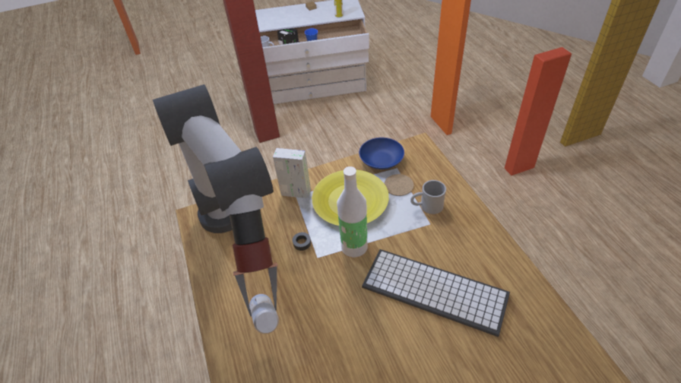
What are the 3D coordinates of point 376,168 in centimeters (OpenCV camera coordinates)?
(11.6, -7.5, 153.9)

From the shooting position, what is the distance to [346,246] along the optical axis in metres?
1.316

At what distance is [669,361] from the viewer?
78.46 inches

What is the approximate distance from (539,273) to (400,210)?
1.382 ft

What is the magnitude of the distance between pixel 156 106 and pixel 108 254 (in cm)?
180.9

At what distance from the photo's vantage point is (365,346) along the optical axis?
1159 millimetres

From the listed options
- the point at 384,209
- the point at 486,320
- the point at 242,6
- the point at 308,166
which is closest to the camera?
the point at 486,320

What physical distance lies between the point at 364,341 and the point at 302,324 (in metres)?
0.163

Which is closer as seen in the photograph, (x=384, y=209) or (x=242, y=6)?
(x=384, y=209)

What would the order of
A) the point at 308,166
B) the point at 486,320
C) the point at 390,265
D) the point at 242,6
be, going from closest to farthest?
the point at 486,320 < the point at 390,265 < the point at 242,6 < the point at 308,166

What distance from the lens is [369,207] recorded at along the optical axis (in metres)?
1.460

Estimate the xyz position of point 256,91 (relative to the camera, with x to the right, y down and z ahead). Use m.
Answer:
(-0.496, -0.590, 2.826)

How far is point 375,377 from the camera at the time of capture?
43.61 inches

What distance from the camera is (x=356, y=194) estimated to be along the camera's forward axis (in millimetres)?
1191

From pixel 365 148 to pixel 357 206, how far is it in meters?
0.458

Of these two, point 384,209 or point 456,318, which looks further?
point 384,209

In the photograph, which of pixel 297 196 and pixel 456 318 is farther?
pixel 297 196

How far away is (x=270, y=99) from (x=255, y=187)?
6.510ft

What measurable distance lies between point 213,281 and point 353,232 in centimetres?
41.0

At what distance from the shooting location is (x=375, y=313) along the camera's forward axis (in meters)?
1.219

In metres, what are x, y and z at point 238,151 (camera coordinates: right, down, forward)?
(-0.222, -0.087, 1.039)

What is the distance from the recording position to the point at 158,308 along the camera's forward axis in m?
2.304

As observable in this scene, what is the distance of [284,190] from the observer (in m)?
1.497
